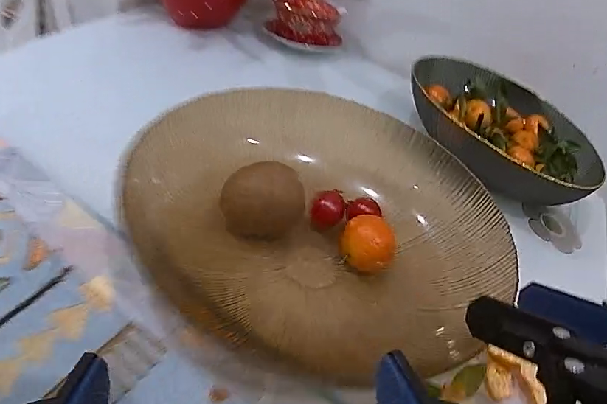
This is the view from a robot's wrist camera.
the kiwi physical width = 0.062 meters.
